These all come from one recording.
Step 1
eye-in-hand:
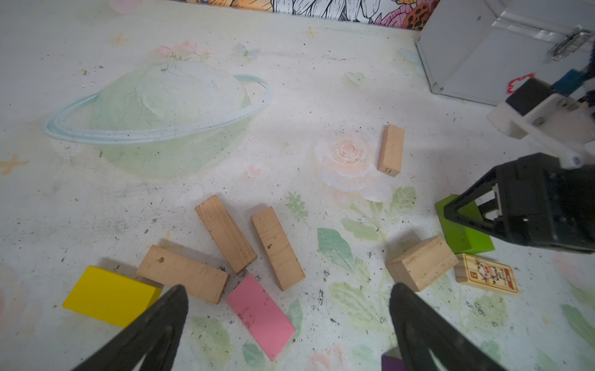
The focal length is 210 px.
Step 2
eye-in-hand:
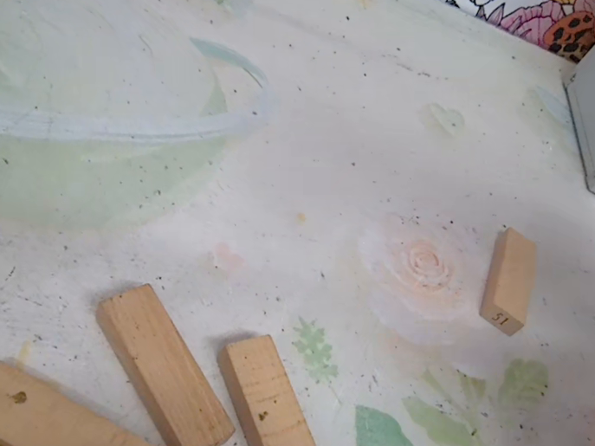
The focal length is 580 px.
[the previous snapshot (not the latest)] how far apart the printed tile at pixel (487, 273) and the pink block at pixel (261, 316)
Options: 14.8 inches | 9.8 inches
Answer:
9.8 inches
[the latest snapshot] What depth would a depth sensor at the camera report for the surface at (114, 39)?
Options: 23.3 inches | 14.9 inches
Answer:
14.9 inches
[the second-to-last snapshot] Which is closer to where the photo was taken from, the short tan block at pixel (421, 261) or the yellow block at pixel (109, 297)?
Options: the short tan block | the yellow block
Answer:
the yellow block
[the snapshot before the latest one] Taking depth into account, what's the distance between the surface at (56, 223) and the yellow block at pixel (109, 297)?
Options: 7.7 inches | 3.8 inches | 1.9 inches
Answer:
3.8 inches
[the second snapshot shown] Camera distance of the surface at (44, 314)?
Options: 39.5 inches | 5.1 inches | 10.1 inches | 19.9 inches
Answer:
10.1 inches
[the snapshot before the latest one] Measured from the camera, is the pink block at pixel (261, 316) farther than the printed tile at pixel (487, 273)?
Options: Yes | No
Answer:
No
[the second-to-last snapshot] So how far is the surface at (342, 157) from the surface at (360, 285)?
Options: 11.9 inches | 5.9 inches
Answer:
5.9 inches
